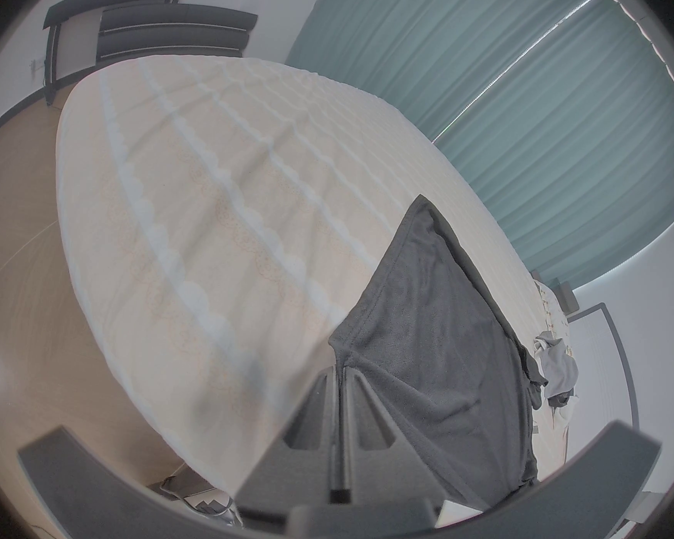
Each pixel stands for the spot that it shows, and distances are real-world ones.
1. distance pixel (250, 166) and pixel (336, 289)
A rough figure will do.
16cm
2. Who is nearer to the camera, pixel (336, 289) or pixel (383, 279)?
Pixel (336, 289)
3. Say the depth of pixel (250, 166). A rough figure will do.
19cm
4. i need the depth for pixel (490, 296)
A rough figure will do.
33cm
5. Pixel (501, 211) — depth? A rough figure will do.
120cm
6. quick check: pixel (395, 387) or pixel (442, 188) closer to cam?
Pixel (395, 387)
7. I need the actual distance from pixel (383, 279) to pixel (501, 211), not the on-screen one. A rough figure will do.
161cm
